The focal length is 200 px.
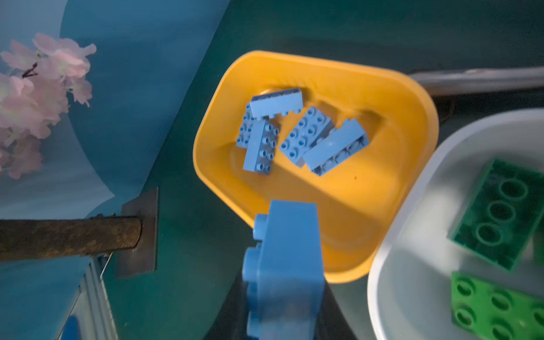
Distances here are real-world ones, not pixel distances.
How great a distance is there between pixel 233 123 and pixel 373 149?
0.183 meters

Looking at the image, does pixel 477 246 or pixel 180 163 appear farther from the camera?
pixel 180 163

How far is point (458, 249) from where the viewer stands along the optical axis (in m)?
0.158

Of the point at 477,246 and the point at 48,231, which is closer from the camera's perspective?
the point at 477,246

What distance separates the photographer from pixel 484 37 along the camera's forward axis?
0.548 feet

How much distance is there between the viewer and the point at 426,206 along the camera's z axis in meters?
0.158

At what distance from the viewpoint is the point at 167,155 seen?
0.416 m

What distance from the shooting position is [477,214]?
0.140m

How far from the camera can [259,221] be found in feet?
0.271

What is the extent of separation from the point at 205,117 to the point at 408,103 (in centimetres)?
22.3

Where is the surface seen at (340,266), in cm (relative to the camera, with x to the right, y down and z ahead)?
(5.3, 6.9, 16.0)

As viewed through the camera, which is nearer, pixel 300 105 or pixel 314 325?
pixel 314 325

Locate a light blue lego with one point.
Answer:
(283, 267)

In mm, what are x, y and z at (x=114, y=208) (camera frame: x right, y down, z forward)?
(-359, 79, 462)

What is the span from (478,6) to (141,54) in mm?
470

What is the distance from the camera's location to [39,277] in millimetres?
453

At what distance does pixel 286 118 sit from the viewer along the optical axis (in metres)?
0.263

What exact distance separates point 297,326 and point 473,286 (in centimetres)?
14.8
